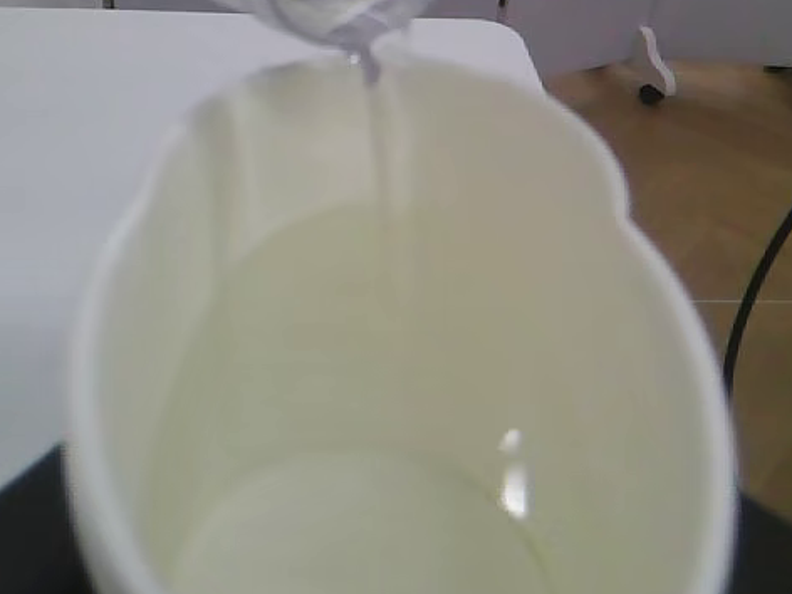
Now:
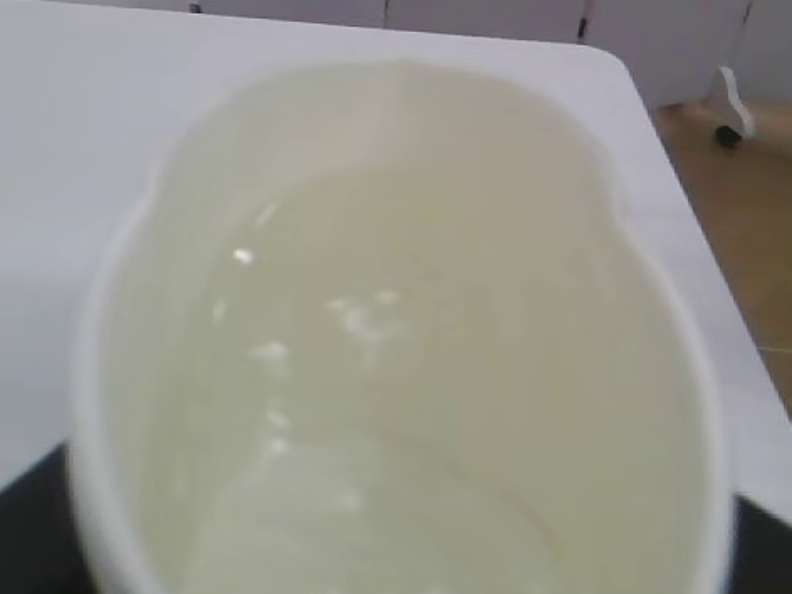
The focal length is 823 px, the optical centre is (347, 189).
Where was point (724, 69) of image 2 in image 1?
[644, 29]
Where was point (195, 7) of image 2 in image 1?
[108, 1]
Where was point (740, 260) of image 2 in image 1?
[668, 217]
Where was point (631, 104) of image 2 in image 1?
[527, 78]
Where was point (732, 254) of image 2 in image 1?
[660, 211]
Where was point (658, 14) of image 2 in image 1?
out of view
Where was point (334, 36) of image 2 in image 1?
[225, 25]
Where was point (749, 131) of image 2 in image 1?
[670, 89]
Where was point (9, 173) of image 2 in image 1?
out of view
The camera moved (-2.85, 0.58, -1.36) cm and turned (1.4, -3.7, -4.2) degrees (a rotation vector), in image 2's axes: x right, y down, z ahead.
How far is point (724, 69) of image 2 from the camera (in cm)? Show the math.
Same point in image 1: (644, 29)
Lens distortion: small
Corrected for the turn = (644, 29) rotated by (-1.4, 3.7, 4.2) degrees = (715, 70)
Parallax in x = 715 - 724 = -9 px, too small to triangulate
Depth by eye ≈ 189.6 cm
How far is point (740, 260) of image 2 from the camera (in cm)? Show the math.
Same point in image 1: (668, 217)
Lens distortion: small
Corrected for the turn = (668, 217) rotated by (-1.4, 3.7, 4.2) degrees = (728, 264)
Parallax in x = 728 - 740 = -12 px
Pixels from centre = 728 - 347 = 381 px
Depth = (focal length × move right - pixels from centre × move ahead) / parallax = (823 × (-2.85) - 381 × (-1.36)) / (-12) = (-2345.55 - (-518.16)) / (-12) = -1827.39 / (-12) = 152.3 cm
